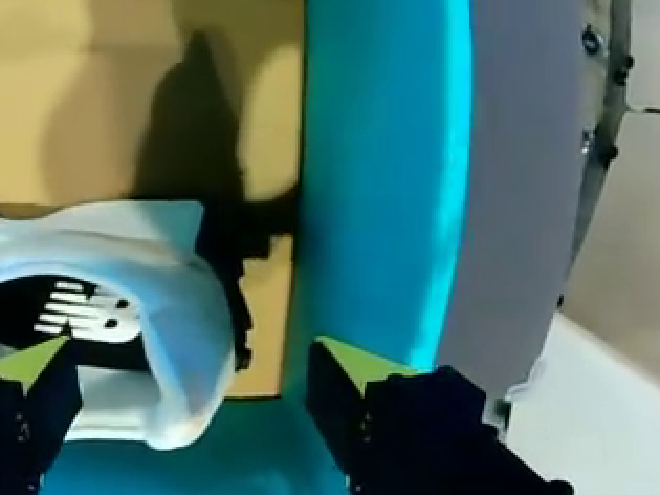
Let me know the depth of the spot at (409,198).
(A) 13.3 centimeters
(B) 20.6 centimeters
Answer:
A
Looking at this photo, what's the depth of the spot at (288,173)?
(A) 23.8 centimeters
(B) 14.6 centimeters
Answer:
A
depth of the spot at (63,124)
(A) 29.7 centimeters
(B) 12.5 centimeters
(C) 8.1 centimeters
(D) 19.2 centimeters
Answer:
D
